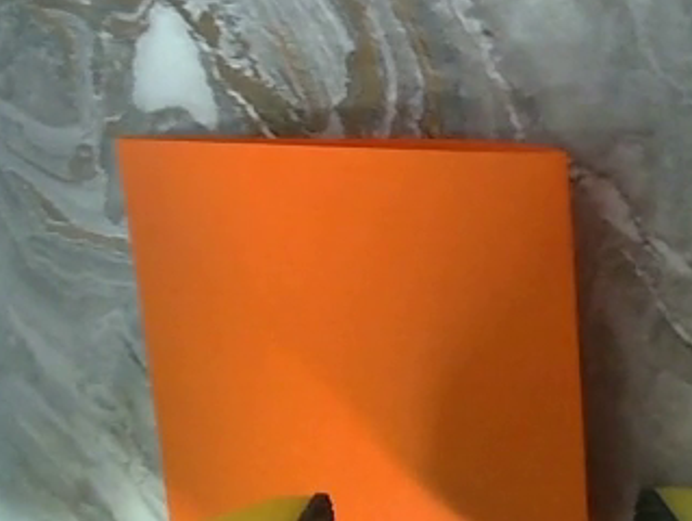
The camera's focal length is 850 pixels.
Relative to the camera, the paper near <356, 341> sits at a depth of 115 mm.
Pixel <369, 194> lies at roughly 107 mm from the camera.
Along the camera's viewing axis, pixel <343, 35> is 108 mm out.
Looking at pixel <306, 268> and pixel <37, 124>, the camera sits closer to pixel <306, 268>.
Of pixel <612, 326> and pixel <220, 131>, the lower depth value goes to pixel <612, 326>.
